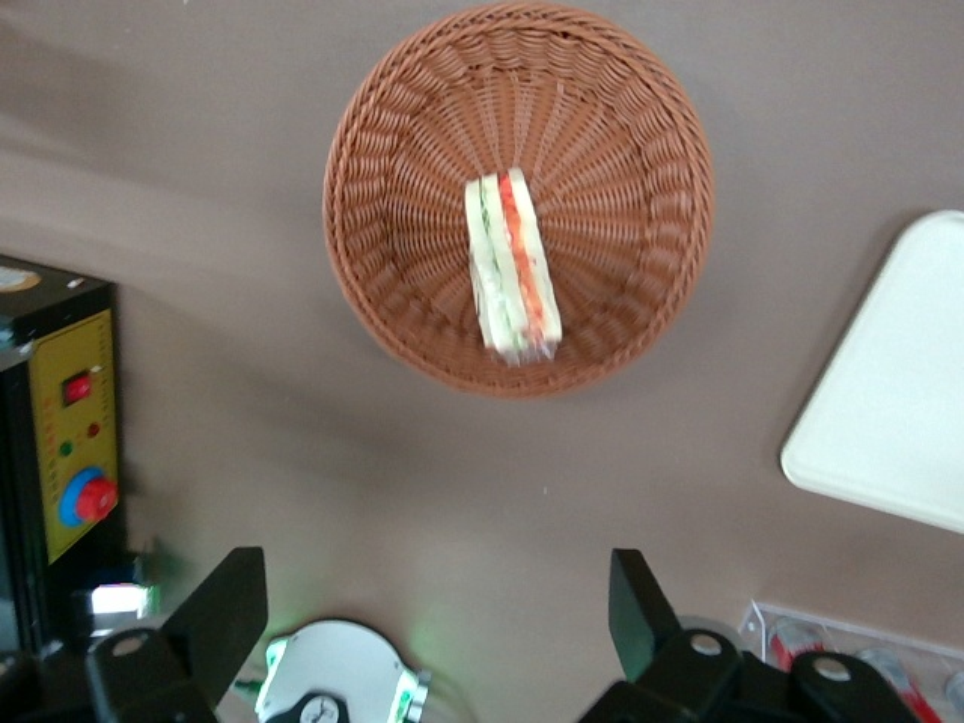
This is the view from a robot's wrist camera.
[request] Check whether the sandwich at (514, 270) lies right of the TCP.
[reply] yes
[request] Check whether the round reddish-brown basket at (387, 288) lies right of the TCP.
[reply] no
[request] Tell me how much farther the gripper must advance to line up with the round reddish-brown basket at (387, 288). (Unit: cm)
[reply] 35.1 cm
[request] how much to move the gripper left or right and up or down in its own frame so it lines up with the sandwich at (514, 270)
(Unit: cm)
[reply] 3.4 cm to the right, then 7.9 cm up
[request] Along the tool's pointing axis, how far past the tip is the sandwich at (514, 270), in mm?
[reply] 269 mm
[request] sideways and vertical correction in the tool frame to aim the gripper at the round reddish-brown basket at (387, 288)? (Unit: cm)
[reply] 7.0 cm to the left, then 6.4 cm up
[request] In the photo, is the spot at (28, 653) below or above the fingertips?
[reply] below
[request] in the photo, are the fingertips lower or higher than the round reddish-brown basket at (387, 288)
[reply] lower
